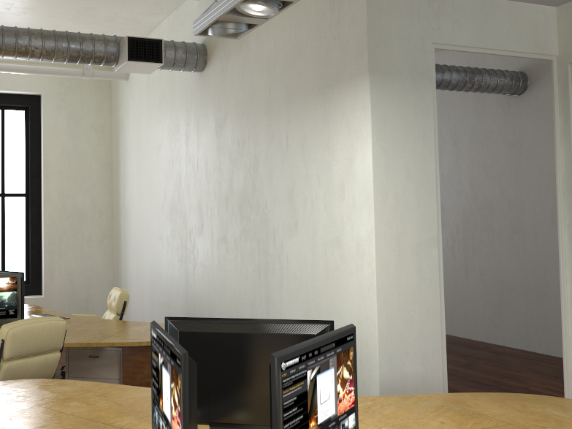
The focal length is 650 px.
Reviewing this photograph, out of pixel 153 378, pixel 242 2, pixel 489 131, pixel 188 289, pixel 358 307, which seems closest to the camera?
pixel 153 378

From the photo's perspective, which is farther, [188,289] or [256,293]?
[188,289]

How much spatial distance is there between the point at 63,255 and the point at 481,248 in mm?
6382

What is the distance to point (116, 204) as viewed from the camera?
1035 centimetres

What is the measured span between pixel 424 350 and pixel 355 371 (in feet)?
6.40

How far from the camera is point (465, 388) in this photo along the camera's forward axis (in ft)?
23.9

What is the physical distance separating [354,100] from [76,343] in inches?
121

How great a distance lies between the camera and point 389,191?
183 inches

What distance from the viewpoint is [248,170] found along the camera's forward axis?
621cm

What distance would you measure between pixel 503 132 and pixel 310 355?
797 cm

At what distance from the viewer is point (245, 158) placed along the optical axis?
6.24m

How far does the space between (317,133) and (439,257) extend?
128cm

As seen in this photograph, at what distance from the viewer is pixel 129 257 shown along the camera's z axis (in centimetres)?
971

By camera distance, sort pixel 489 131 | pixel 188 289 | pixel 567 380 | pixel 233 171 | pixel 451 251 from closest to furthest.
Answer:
pixel 567 380
pixel 233 171
pixel 188 289
pixel 489 131
pixel 451 251

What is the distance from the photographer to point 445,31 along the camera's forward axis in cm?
495

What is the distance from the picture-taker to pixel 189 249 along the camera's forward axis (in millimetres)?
7534

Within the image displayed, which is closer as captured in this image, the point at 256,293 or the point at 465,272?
the point at 256,293

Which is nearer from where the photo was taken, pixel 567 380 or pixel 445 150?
pixel 567 380

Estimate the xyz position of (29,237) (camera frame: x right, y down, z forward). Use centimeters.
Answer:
(-418, 39, 1013)

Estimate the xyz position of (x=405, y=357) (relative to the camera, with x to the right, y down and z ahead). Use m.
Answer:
(0.80, 0.98, 4.68)

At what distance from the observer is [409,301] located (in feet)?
15.5

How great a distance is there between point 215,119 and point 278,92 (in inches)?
53.0

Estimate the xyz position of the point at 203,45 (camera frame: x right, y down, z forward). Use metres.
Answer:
(-0.90, -1.86, 7.06)
